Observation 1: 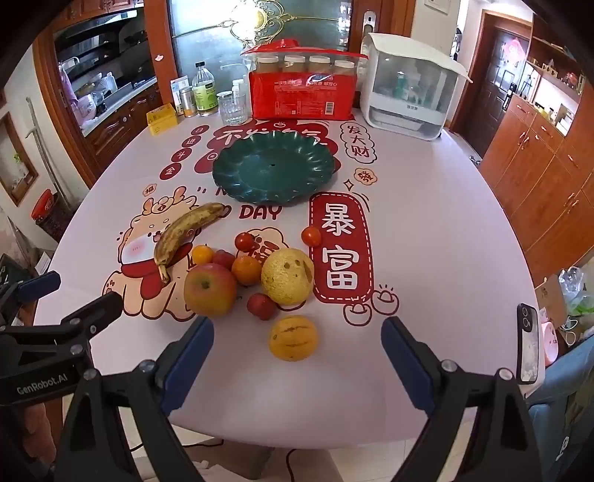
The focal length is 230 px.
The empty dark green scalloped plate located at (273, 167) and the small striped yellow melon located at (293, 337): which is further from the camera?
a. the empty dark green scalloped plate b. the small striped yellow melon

a

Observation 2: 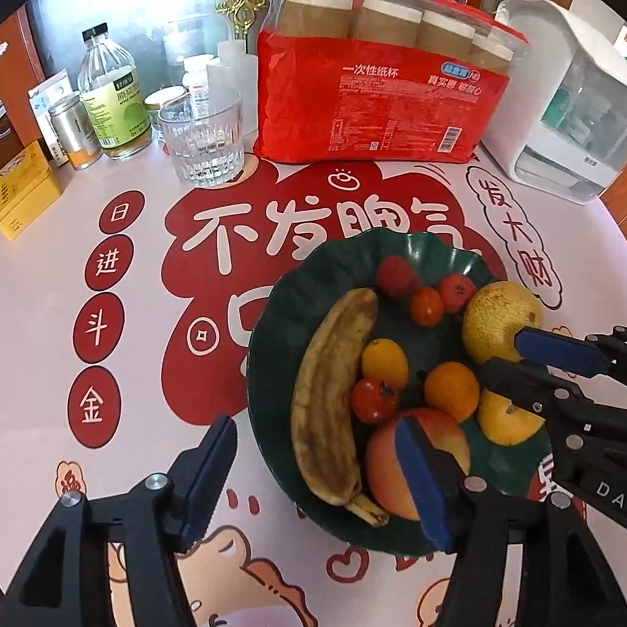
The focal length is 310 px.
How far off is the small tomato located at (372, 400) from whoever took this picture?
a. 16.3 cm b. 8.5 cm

a

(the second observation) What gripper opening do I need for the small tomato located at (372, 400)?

2.7 cm

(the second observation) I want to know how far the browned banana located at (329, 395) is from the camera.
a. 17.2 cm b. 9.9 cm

a

